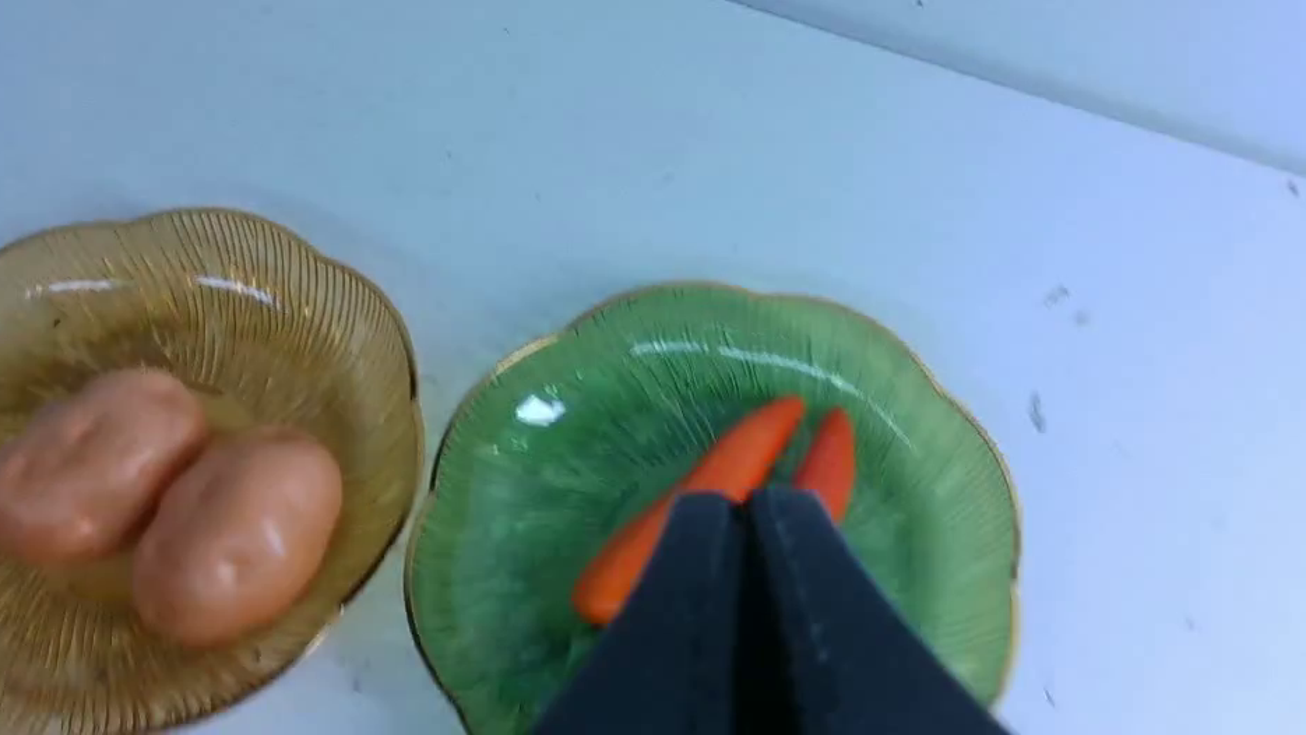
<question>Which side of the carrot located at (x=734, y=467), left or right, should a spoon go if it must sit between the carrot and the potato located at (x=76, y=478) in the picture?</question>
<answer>left</answer>
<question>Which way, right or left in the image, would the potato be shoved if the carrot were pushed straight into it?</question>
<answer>left</answer>
